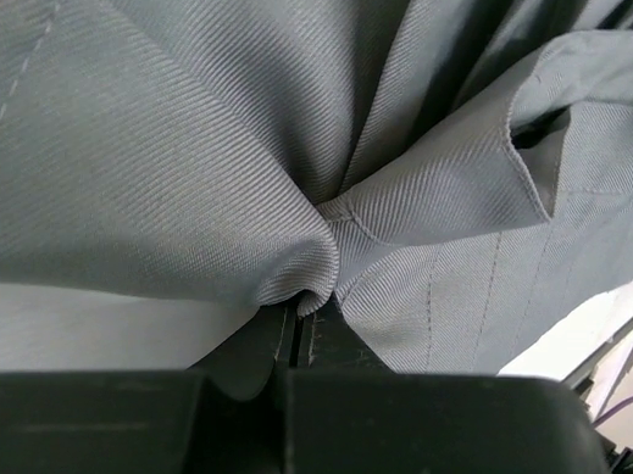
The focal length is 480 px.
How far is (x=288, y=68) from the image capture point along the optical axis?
0.118 metres

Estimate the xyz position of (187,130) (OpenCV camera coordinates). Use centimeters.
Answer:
(-2.7, -2.2, 10.0)

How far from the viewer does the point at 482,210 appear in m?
0.139

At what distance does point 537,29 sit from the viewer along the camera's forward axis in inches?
6.69

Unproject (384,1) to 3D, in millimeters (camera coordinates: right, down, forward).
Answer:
(19, -65, 131)

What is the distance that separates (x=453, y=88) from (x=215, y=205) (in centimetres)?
9.9

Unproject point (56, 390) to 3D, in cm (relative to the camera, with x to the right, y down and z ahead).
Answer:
(-1.8, 1.1, 3.4)

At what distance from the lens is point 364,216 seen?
0.434 ft

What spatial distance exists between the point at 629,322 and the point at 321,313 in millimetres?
763

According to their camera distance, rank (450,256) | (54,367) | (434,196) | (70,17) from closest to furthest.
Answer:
(70,17) < (54,367) < (434,196) < (450,256)

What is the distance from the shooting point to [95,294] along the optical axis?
0.366 ft

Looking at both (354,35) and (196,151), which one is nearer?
(196,151)

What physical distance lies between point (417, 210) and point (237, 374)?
76 mm

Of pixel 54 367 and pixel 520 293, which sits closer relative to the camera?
pixel 54 367

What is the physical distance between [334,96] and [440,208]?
0.043 metres

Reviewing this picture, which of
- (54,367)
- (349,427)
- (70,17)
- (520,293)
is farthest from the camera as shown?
(520,293)

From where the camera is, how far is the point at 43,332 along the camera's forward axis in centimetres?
10.7

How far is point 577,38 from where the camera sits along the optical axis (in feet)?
0.528

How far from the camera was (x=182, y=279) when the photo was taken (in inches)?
4.41

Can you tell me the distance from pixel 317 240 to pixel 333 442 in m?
0.088

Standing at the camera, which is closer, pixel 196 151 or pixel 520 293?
pixel 196 151

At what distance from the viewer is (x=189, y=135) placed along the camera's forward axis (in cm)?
10.1

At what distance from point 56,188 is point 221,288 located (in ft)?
0.141
